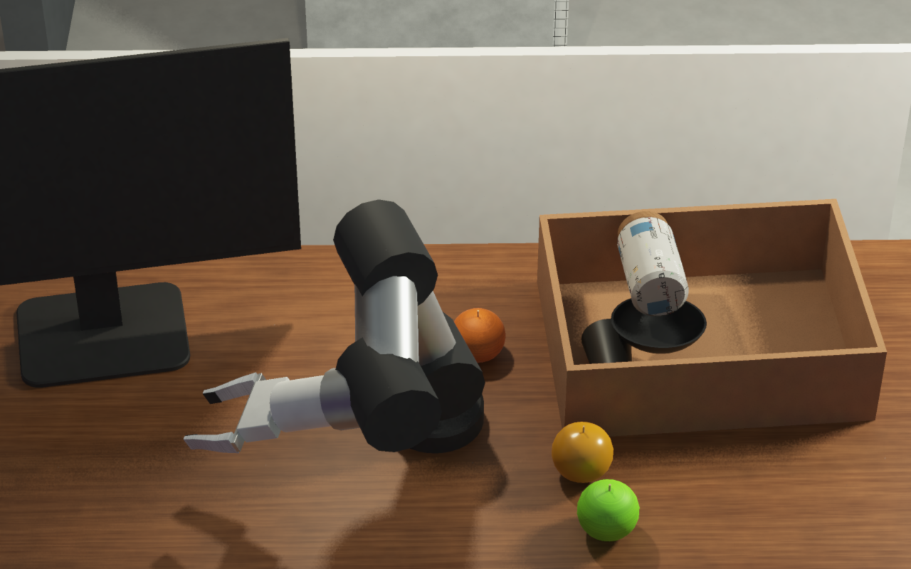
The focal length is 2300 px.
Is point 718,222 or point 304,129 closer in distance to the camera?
point 718,222

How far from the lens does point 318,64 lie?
3.292 meters

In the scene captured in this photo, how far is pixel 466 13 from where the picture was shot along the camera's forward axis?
4.507m

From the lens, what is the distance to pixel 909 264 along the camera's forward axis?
10.391 feet

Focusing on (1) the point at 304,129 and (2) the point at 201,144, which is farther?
(1) the point at 304,129

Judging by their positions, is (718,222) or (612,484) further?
(718,222)

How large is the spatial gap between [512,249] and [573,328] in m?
0.181

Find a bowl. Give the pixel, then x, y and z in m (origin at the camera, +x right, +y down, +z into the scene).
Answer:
[658,328], at (0.264, 0.058, 2.990)

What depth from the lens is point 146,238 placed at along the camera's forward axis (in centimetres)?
295.4

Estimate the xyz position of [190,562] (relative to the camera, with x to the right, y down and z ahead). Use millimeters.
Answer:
(-317, 333, 2758)

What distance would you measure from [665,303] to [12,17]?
2055 millimetres

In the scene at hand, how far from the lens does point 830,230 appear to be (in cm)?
309.0

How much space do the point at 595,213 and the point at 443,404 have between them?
0.379 meters

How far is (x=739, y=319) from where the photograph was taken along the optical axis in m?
3.078

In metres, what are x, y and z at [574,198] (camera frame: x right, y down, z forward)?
(0.179, -0.130, 3.465)

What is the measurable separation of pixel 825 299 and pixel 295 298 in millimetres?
716

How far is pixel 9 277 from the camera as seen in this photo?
2953mm

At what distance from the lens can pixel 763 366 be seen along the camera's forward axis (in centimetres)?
285.9
